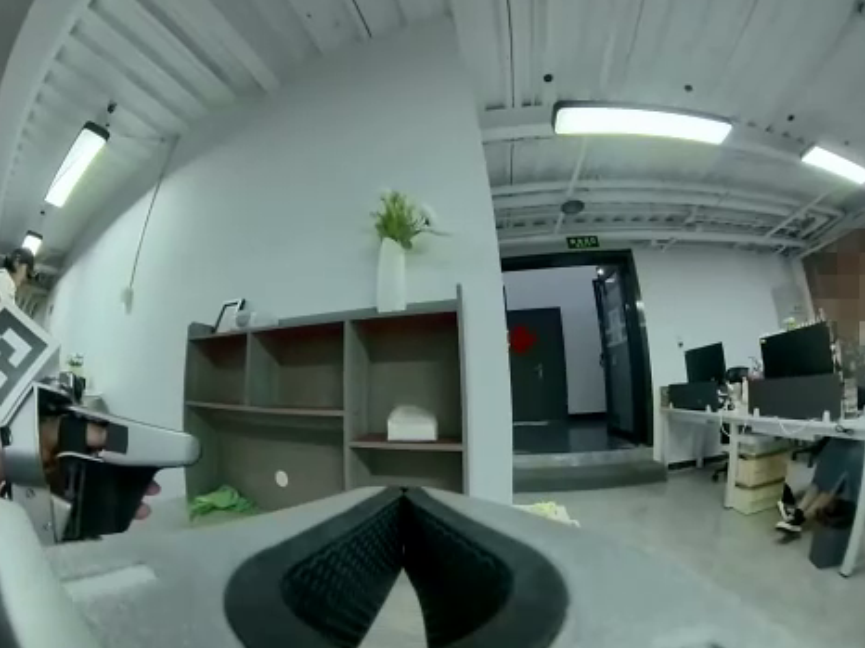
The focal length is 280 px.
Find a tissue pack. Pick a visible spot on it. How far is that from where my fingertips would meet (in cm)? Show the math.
Where the fingertips would meet: at (394, 486), depth ≈ 10.7 cm
Tissue pack: at (409, 422), depth ≈ 55.6 cm
Ahead = object depth − fingertip depth = 55.6 − 10.7 = 44.9 cm
Right of the fingertips ≈ 0.1 cm
Down from the fingertips ≈ 8.4 cm
Straight-line distance = √(ahead² + right² + down²) = √(44.9² + 0.1² + 8.4²) = 45.7 cm
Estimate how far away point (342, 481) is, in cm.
70.8
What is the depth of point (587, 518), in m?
1.794
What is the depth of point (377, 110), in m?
0.851
